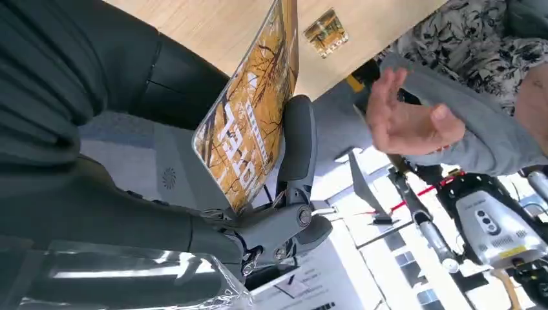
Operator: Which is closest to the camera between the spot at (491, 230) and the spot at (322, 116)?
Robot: spot at (491, 230)
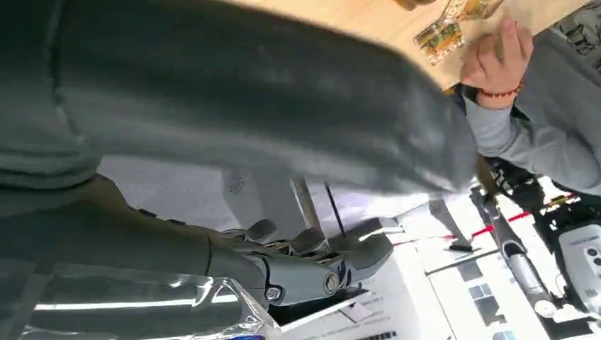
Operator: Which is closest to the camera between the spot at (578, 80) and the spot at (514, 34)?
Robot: spot at (514, 34)
